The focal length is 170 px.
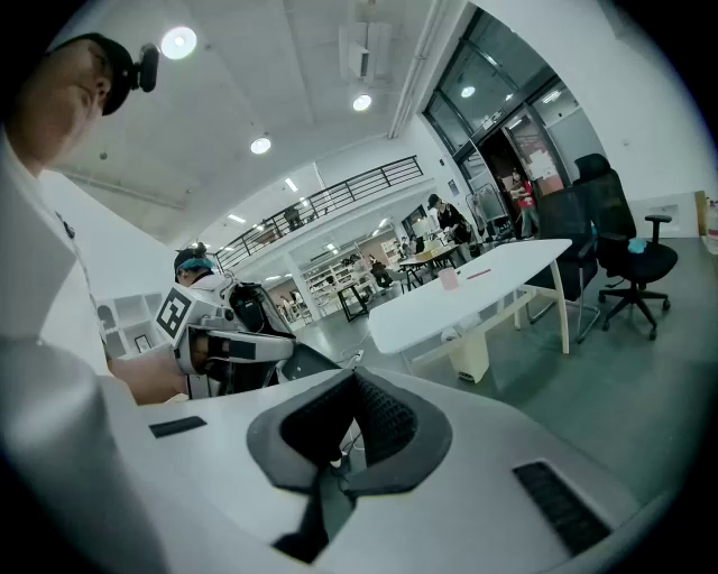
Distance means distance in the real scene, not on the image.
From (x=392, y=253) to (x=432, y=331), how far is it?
21.449ft

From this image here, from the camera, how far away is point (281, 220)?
5241 millimetres

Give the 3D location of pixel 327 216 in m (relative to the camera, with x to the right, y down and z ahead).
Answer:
(-0.823, -1.977, 4.826)

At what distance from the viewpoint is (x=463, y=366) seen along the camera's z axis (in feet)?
3.181

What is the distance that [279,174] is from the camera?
492.0cm

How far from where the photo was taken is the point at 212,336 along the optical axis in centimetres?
16.3

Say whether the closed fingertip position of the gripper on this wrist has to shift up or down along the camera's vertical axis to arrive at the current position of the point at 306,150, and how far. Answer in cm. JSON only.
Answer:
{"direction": "up", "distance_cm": 434.0}

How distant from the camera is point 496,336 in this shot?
120.5cm

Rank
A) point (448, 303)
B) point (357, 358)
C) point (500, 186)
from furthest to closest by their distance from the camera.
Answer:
point (500, 186) > point (357, 358) > point (448, 303)

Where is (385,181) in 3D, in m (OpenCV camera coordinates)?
(1.000, -3.350, 5.028)

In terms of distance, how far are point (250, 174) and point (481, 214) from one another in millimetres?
7072

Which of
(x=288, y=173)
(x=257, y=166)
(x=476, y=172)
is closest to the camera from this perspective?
(x=476, y=172)

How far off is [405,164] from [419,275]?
4.502 metres

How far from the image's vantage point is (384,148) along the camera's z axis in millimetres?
5015

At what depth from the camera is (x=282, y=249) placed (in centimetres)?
495.2

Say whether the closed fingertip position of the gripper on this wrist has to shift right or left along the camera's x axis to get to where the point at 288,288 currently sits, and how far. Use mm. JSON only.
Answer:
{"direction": "left", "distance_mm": 2407}

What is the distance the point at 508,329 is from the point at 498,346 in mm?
252

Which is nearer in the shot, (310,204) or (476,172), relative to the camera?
(476,172)

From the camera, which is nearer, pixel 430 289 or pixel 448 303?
pixel 448 303

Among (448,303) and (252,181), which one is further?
(252,181)

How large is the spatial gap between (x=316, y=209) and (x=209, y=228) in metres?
4.958

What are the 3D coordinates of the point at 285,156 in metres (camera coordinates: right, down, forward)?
(-2.206, -4.058, 4.466)

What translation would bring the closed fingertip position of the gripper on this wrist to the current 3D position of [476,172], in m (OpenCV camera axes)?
(3.284, -3.062, 3.418)

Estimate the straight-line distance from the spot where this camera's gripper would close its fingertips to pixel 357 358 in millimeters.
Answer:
2171

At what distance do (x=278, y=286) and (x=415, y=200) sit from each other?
5.927 meters

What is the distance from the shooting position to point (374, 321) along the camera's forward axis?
3.084ft

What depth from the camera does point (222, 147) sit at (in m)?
3.304
